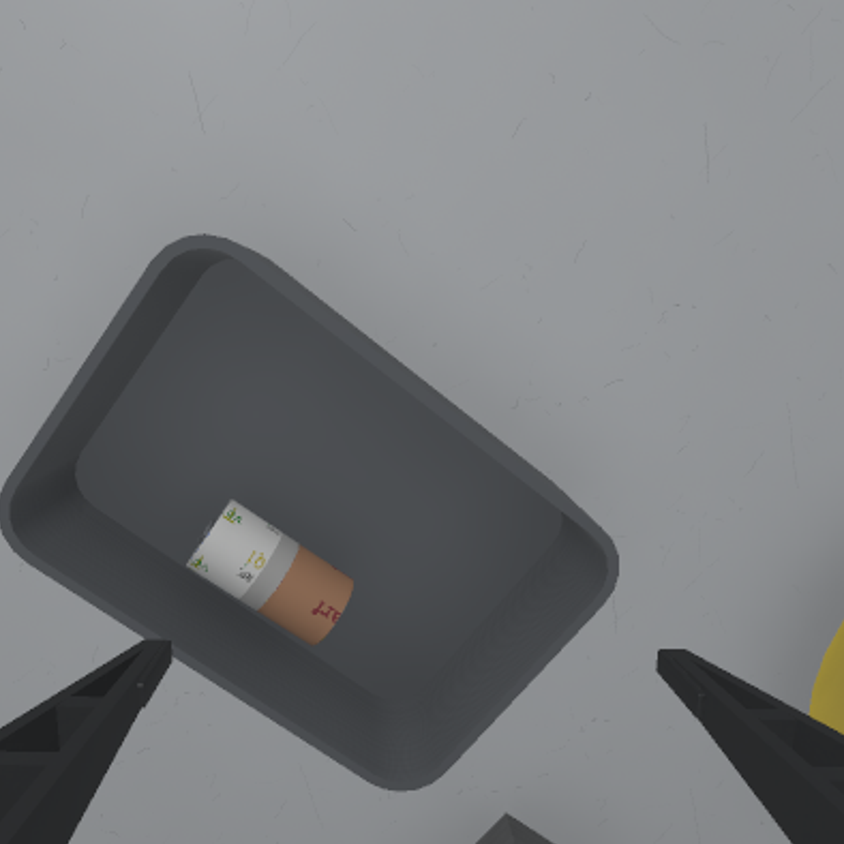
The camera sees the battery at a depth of 7.9 inches.
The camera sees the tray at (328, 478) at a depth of 8.6 inches.
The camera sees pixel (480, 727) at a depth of 7.7 inches.
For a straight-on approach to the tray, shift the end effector 0.9 inches to the left and 0.5 inches up.
